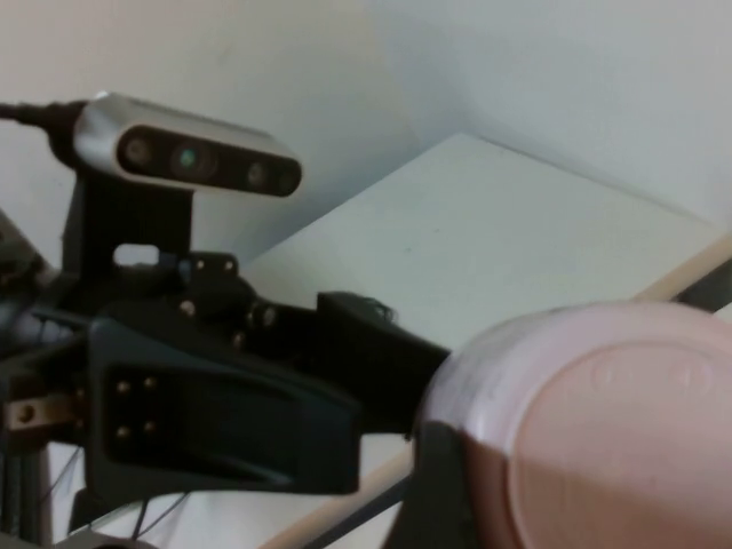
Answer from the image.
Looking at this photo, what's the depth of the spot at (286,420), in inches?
Approx. 6 in.
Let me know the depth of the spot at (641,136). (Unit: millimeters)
Approx. 720 mm.
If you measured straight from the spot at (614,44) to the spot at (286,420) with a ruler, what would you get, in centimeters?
Approx. 62 cm.
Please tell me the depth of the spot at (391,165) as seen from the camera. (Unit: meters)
Approx. 1.11 m.
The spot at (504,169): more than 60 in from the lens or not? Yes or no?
No.
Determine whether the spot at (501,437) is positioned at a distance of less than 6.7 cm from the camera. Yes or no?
No.
